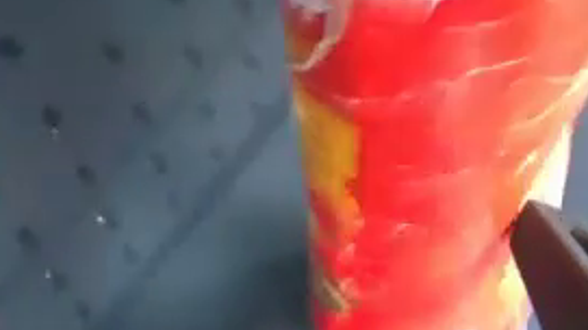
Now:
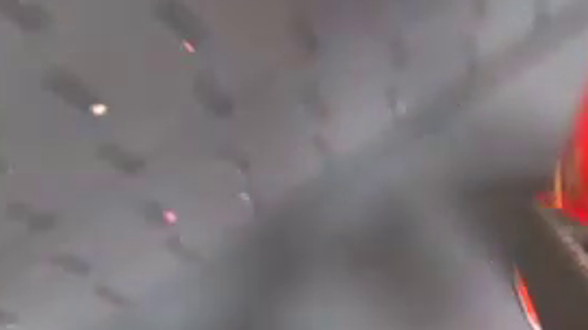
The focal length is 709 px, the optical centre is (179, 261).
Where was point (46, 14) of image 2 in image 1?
out of view
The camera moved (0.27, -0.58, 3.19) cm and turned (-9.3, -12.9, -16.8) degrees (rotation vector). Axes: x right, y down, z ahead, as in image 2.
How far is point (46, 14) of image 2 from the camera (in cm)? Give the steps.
Same point in image 1: out of view, so can't triangulate
Depth by eye ≈ 12.3 cm
